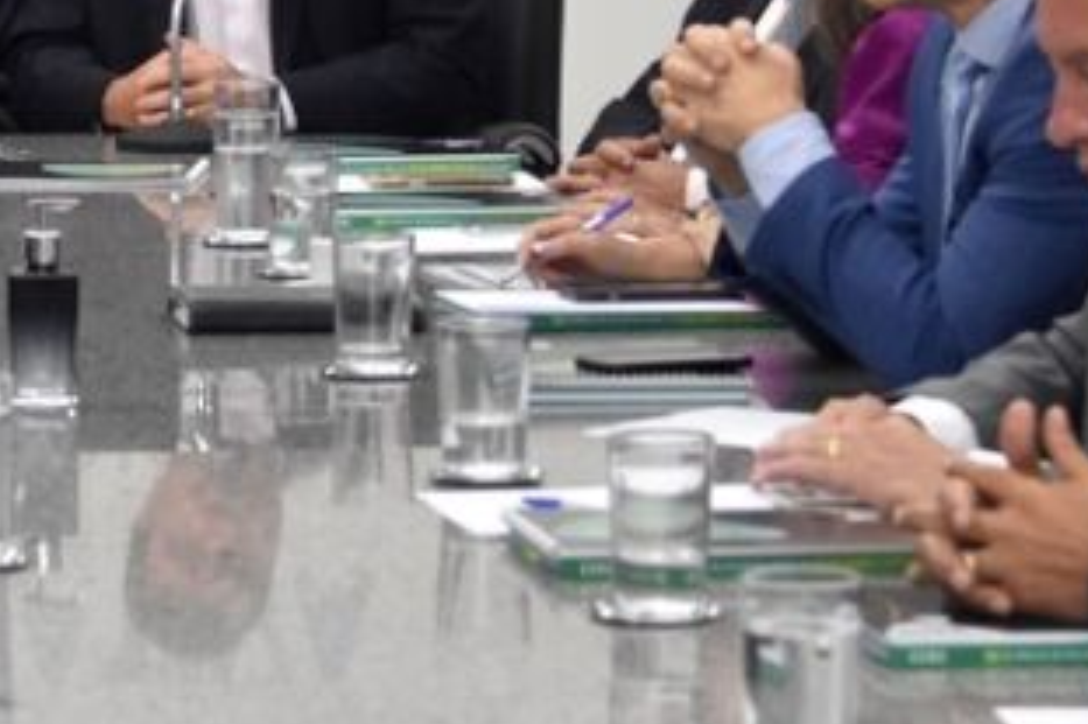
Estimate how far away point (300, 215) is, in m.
6.278
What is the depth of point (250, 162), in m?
6.191
